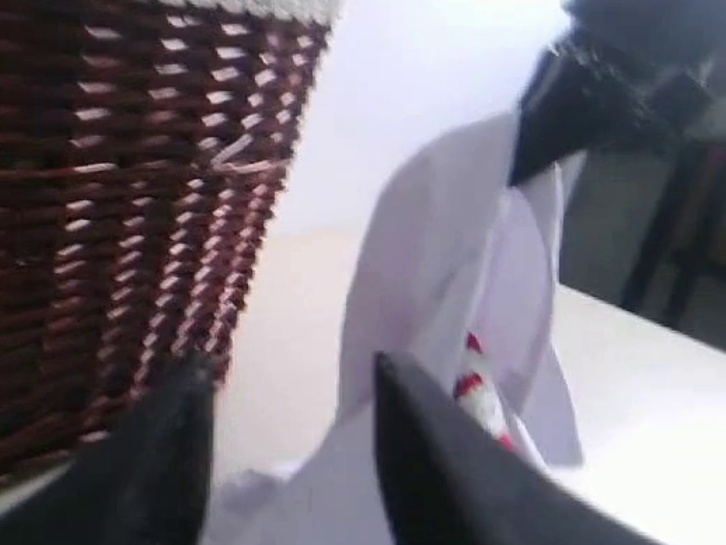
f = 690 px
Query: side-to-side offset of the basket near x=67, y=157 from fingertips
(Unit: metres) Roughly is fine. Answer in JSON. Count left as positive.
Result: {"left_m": 0.12}
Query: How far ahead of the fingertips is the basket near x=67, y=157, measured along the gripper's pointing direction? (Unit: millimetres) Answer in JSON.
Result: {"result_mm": 248}
